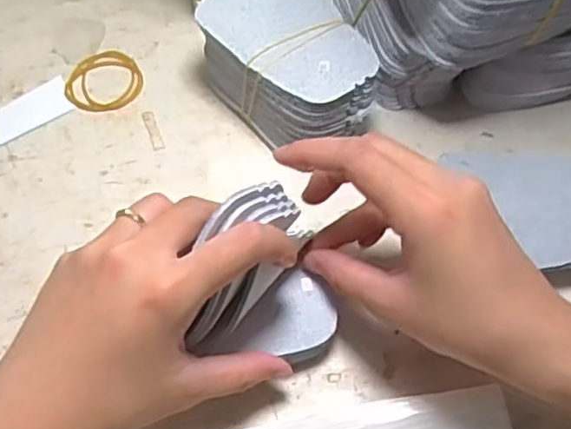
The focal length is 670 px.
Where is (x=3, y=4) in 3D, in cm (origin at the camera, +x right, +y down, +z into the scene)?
(-19.3, -14.3, 44.9)

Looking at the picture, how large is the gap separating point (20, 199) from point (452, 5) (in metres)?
0.256

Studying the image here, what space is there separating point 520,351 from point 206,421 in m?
0.149

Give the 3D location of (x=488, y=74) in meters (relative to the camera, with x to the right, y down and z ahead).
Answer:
(0.119, -0.082, 0.401)

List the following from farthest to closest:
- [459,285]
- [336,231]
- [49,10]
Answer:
[49,10] > [336,231] > [459,285]

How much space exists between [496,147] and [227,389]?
218mm

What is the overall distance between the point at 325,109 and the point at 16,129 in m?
0.190

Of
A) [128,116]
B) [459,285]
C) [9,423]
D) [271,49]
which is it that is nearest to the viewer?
[9,423]

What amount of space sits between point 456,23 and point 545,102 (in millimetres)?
114

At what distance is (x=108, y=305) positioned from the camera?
0.255 meters

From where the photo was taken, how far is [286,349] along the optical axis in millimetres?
319

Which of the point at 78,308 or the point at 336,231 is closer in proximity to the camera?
the point at 78,308

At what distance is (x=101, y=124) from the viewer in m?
0.403

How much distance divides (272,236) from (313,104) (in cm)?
10.0

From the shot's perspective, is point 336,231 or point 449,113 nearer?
point 336,231

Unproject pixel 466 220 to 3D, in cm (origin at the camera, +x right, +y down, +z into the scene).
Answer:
(7.2, 0.2, 27.3)

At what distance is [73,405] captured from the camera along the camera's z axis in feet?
0.809

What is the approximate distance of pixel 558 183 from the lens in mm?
363

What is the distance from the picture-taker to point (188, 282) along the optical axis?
0.258 metres

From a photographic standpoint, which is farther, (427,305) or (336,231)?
(336,231)

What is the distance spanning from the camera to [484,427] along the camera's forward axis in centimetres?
31.4

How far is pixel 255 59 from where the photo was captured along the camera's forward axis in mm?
361

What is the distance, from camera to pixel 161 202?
0.983 feet
